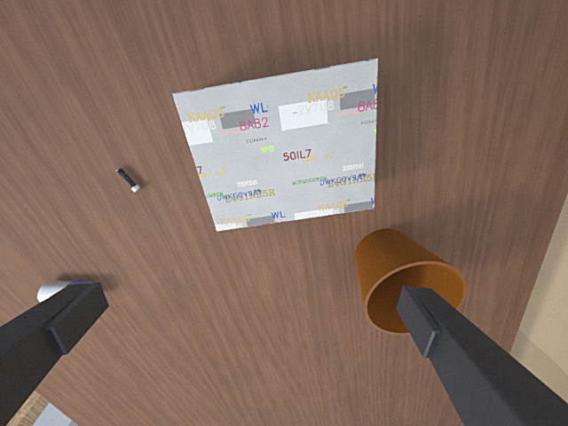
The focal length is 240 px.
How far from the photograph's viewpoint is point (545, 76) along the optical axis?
203mm

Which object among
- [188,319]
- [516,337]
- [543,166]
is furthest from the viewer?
[516,337]

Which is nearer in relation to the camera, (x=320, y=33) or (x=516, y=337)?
(x=320, y=33)

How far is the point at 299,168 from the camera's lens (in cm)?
18.3

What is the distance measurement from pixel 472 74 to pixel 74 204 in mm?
391

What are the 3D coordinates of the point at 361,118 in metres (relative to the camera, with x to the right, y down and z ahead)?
(0.055, -0.066, 0.168)

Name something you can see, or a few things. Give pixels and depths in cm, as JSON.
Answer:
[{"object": "box", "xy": [285, 144], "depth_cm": 17.4}, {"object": "bolt", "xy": [129, 180], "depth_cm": 22.7}, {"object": "cup", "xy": [394, 256], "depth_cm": 21.1}]

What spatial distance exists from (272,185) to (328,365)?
337mm

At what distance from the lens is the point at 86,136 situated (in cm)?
21.5

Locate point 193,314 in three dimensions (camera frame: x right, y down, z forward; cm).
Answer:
(-12.1, 13.7, 32.1)

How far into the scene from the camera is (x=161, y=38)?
7.24 inches

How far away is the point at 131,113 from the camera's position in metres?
0.207

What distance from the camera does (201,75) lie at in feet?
0.642

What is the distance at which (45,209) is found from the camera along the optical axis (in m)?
0.246

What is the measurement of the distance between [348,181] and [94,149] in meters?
0.230

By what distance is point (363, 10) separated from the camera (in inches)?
7.06

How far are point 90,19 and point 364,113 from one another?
21.4 centimetres
